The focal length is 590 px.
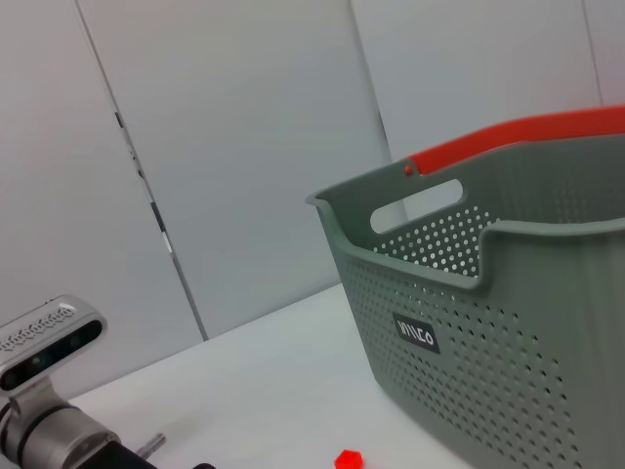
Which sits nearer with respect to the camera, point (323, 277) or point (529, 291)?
point (529, 291)

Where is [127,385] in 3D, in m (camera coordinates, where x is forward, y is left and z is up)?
(0.810, 0.260, -0.202)

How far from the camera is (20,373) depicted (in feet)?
1.544

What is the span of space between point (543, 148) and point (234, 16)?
18.44 inches

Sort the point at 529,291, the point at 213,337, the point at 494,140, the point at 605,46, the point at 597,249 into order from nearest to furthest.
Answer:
the point at 597,249, the point at 529,291, the point at 605,46, the point at 494,140, the point at 213,337

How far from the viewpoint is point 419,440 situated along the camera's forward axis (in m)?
0.491

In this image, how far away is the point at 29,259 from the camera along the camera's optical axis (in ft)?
2.596

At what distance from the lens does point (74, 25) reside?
2.519 ft

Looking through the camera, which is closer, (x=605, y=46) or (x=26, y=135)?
(x=605, y=46)

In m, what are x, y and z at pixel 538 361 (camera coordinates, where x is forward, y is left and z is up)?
(0.315, -0.116, -0.066)

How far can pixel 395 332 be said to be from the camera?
1.530ft

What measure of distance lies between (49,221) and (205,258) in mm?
212

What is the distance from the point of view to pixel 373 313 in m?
0.499

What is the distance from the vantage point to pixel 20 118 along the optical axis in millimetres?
762

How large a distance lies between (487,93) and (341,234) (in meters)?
0.319

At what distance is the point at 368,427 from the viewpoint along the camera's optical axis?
1.752 ft

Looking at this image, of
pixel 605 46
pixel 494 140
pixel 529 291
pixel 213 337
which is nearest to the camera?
pixel 529 291

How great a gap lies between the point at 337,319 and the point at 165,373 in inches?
9.64

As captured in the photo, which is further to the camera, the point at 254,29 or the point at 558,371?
the point at 254,29

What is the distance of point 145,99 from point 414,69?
0.368 meters

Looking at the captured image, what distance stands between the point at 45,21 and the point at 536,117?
0.606 m

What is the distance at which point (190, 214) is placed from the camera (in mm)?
850

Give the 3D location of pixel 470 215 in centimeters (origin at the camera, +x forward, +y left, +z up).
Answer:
(63.9, -16.4, 2.3)
